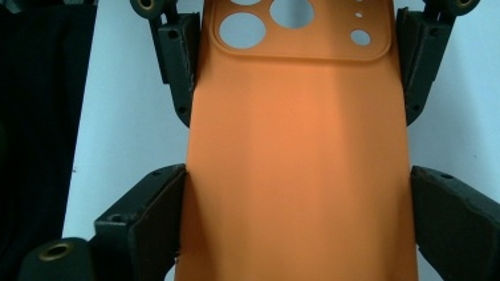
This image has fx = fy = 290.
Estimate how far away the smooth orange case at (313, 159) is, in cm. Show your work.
Physical size: about 6.6 cm
Endpoints: (187, 159), (407, 159)
Apparent size = 407 - 187 = 220 px
Depth = focal length * physical size / apparent size = 290 * 6.6 / 220 = 8.7 cm
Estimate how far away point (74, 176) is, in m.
0.183
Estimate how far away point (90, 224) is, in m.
0.173
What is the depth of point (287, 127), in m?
0.088
